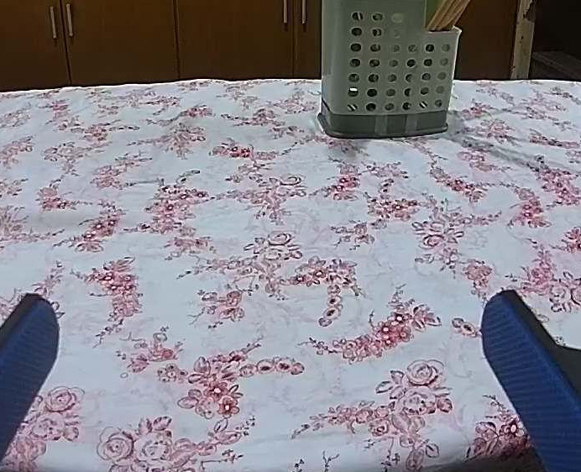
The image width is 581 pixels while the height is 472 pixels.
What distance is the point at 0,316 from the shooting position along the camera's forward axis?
277 millimetres

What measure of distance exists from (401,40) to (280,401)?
0.338m

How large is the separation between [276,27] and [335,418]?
1512mm

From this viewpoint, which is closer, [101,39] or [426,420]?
[426,420]

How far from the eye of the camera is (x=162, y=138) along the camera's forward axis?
1.585 ft

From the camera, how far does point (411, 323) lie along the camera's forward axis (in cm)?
28.9

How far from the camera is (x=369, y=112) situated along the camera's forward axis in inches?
18.83

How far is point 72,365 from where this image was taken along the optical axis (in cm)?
25.4

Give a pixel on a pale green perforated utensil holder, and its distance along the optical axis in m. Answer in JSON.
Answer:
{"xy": [389, 67], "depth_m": 0.454}

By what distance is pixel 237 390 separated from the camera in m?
0.249

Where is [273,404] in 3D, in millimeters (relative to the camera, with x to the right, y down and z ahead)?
(-8, 82, 242)

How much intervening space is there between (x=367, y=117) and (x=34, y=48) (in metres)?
1.463

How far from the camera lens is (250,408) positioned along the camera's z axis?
0.789ft

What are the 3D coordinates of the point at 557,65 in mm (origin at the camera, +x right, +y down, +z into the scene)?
(814, -485, 1343)

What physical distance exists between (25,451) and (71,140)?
34.9 centimetres

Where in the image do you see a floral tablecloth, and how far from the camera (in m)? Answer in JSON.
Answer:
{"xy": [241, 256], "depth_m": 0.339}

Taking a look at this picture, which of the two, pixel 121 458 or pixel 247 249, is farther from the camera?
pixel 247 249

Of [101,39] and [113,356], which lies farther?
[101,39]

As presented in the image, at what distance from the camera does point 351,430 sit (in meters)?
0.230
